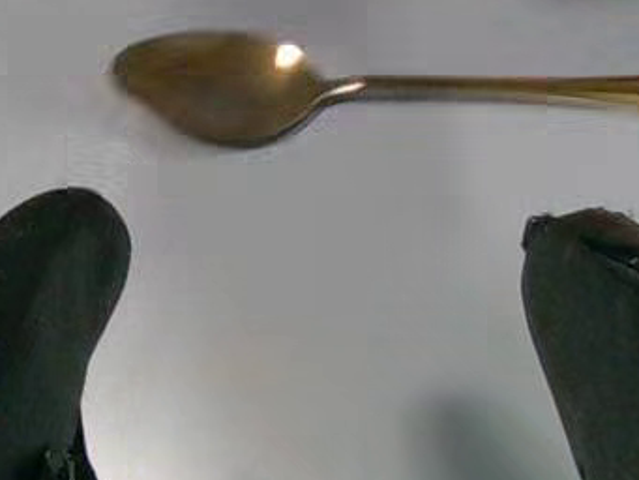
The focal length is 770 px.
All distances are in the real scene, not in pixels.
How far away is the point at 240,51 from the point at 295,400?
11.3 cm

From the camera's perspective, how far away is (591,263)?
88 millimetres

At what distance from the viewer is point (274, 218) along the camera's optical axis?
0.707 ft

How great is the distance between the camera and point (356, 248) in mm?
207

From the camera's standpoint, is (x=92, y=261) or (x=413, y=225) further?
(x=413, y=225)

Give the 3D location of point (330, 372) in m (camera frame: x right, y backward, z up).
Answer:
(0.002, -0.193, -0.032)

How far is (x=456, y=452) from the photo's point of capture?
7.05 inches

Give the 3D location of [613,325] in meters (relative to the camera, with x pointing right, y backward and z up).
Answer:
(0.030, -0.083, -0.009)

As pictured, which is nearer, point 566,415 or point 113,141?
point 566,415

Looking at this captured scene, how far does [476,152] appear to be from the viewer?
0.214 meters

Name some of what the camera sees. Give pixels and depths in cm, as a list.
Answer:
- spoon (400,89): 22.7 cm

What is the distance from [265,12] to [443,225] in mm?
99

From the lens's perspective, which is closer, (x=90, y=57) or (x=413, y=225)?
(x=413, y=225)

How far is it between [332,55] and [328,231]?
0.203ft

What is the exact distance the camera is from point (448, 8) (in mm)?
239

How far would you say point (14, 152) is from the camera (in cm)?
24.2

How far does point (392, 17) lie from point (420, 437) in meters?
0.129

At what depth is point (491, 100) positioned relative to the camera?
0.722 ft
